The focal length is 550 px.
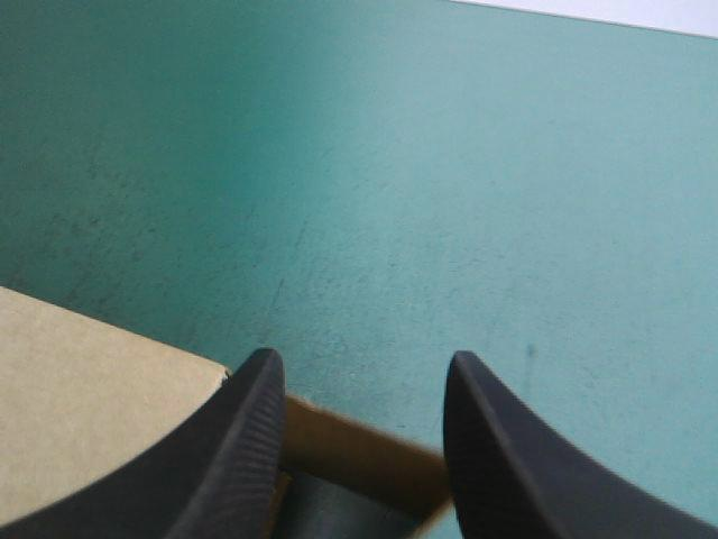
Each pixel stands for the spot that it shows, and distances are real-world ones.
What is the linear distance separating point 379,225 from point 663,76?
0.987ft

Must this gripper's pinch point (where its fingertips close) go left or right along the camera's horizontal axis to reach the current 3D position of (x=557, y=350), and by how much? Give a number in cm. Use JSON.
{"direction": "right", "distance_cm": 14.4}

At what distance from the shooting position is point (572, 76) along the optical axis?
513mm

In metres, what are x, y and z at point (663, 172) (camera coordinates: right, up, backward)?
(0.255, 0.059, -0.467)

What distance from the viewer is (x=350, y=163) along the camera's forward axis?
0.476 meters

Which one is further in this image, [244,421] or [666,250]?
[666,250]

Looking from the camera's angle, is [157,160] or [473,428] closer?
[473,428]

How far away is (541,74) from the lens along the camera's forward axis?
51.5cm

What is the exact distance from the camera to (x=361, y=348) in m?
0.407

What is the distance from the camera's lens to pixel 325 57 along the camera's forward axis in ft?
1.729

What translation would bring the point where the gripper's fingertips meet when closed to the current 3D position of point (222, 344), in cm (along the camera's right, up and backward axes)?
(-10.1, -4.2, -28.6)

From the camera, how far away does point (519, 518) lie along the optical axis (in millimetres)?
72

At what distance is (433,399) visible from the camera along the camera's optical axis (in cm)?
39.1

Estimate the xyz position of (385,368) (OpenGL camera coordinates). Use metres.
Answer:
(0.020, -0.090, -0.400)

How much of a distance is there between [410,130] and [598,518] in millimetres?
446

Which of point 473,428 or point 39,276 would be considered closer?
point 473,428

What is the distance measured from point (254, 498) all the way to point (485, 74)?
485 millimetres

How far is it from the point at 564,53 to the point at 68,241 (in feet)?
1.533

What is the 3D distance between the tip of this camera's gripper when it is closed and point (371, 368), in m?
0.284

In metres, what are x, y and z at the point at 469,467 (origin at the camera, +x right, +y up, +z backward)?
(0.020, -0.040, -0.099)

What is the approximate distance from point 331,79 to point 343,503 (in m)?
0.356

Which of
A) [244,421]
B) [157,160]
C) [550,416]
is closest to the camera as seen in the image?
[244,421]

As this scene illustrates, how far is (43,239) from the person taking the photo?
1.457ft

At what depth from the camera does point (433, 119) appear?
1.625 feet

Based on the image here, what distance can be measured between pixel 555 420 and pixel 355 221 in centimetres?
20.8

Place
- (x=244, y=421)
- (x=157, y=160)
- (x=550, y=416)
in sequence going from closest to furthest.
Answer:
1. (x=244, y=421)
2. (x=550, y=416)
3. (x=157, y=160)

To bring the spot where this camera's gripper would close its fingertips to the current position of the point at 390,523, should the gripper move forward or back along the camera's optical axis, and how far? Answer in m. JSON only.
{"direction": "forward", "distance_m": 0.225}
